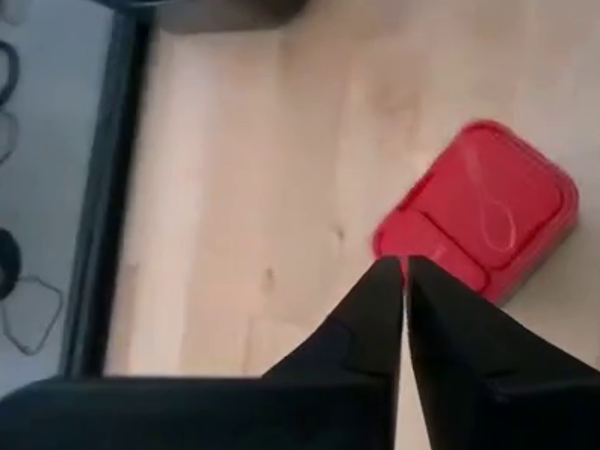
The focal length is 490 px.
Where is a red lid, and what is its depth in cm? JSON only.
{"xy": [482, 216], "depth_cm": 16.2}
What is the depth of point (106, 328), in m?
0.33
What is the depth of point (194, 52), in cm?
33.4
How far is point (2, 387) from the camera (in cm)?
164.6
